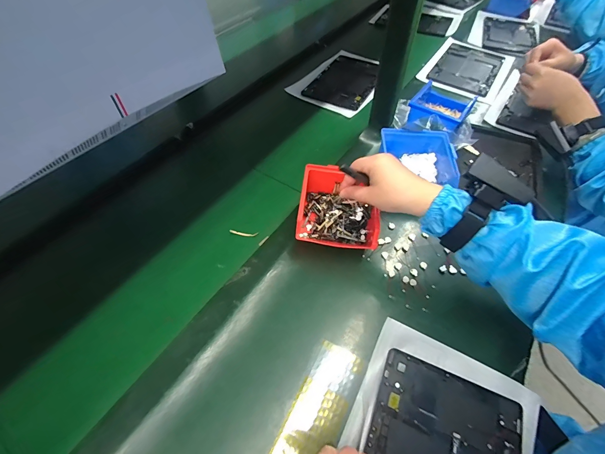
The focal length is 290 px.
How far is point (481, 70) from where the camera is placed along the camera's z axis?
2.569ft

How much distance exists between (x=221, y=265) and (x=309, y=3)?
4.721ft

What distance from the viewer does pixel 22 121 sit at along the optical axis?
390 mm

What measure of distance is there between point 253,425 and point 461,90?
821 millimetres

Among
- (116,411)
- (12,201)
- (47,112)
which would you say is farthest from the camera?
(12,201)

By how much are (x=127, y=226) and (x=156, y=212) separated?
90 millimetres

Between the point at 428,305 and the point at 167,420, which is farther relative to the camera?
the point at 428,305

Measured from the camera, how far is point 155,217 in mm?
904

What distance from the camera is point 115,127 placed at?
474 mm

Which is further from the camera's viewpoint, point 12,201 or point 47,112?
point 12,201

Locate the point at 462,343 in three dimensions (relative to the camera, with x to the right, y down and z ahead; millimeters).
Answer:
(211, 154, 388)

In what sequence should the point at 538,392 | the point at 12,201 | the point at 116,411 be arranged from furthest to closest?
the point at 12,201
the point at 538,392
the point at 116,411

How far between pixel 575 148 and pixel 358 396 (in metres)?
0.552

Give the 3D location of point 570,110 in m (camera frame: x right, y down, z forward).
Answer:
(0.489, -0.213, 0.534)

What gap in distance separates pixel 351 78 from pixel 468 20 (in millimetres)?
540

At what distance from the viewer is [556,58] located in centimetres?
58.8

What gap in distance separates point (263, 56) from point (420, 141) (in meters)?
1.681

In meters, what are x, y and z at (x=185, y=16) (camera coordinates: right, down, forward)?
(-0.199, -0.356, 0.497)

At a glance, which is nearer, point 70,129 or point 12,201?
point 70,129

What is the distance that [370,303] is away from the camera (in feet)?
1.365

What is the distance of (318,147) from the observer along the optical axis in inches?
27.85

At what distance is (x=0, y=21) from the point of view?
34.2 cm

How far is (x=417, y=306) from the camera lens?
41.4 centimetres
